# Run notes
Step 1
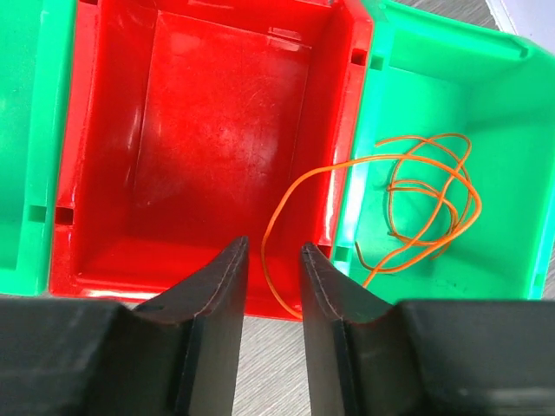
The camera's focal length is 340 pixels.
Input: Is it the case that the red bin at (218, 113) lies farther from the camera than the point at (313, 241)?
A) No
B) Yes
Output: B) Yes
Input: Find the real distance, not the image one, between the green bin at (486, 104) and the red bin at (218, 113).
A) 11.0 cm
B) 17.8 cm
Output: B) 17.8 cm
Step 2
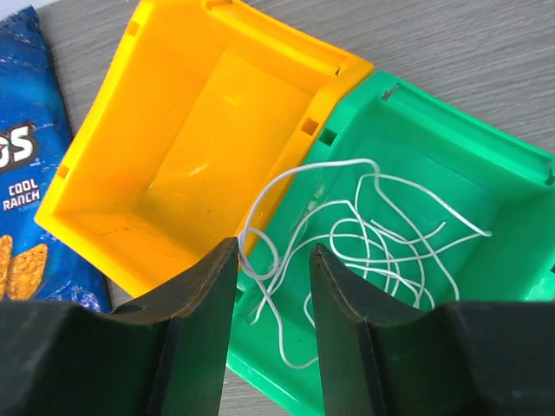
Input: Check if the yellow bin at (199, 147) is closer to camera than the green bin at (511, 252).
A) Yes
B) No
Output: B) No
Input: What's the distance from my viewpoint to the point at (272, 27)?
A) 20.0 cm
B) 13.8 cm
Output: A) 20.0 cm
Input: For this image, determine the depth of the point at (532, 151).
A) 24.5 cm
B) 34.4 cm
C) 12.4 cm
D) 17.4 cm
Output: D) 17.4 cm
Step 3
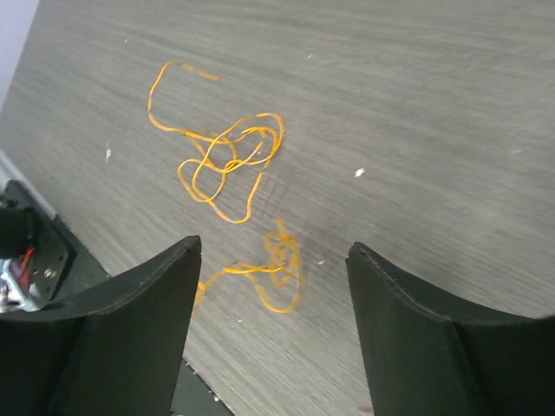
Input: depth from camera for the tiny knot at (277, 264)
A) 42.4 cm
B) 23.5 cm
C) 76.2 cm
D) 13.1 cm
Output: B) 23.5 cm
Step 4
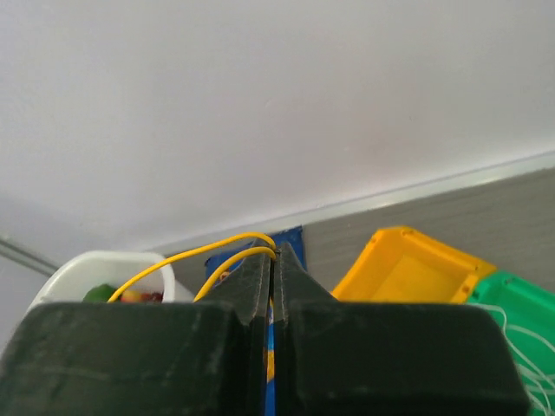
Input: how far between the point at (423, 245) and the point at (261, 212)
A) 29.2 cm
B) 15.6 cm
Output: A) 29.2 cm
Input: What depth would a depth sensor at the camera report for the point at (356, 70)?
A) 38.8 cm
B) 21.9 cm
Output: A) 38.8 cm
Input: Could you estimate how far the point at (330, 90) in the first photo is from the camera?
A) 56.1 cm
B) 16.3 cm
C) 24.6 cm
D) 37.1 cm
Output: B) 16.3 cm
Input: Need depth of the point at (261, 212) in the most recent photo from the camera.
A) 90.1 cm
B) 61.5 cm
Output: B) 61.5 cm
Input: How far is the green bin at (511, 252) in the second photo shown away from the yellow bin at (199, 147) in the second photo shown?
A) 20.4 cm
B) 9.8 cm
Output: A) 20.4 cm
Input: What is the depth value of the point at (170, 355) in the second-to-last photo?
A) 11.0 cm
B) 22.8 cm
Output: A) 11.0 cm
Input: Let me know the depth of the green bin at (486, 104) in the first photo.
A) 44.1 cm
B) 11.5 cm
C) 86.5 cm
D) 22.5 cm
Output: D) 22.5 cm
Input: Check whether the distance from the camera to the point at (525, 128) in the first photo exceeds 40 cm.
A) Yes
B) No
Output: B) No
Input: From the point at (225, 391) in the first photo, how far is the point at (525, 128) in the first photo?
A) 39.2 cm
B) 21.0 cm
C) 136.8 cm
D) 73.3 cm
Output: B) 21.0 cm
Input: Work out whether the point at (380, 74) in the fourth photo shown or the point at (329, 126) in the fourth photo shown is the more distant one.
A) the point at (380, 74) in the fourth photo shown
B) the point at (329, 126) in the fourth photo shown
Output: B) the point at (329, 126) in the fourth photo shown
